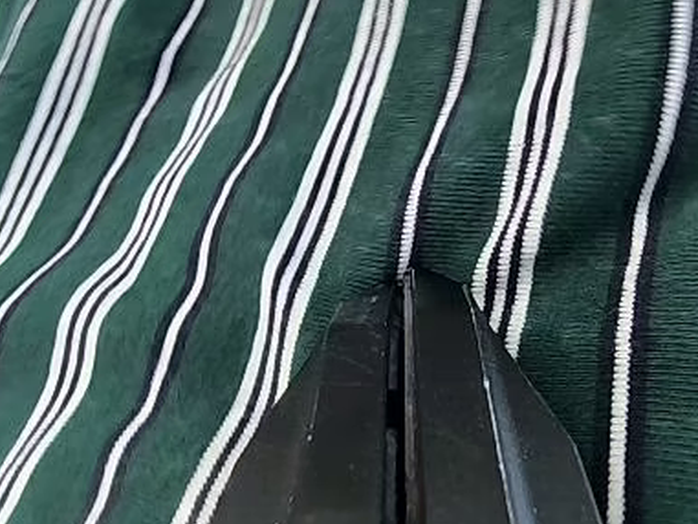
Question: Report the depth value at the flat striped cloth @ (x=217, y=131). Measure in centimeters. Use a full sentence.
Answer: The flat striped cloth @ (x=217, y=131) has a depth from the camera of 13 centimeters.

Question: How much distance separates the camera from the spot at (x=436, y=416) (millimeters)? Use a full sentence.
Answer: The spot at (x=436, y=416) appears at a camera distance of 62 millimeters.

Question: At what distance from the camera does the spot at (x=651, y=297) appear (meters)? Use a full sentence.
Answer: The spot at (x=651, y=297) has a depth from the camera of 0.08 meters.

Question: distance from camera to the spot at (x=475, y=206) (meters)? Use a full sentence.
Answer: The depth of the spot at (x=475, y=206) is 0.09 meters.

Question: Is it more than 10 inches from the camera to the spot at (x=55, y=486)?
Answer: no

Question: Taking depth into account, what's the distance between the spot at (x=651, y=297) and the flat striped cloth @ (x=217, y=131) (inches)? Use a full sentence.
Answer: Between the spot at (x=651, y=297) and the flat striped cloth @ (x=217, y=131), the distance is 4 inches.

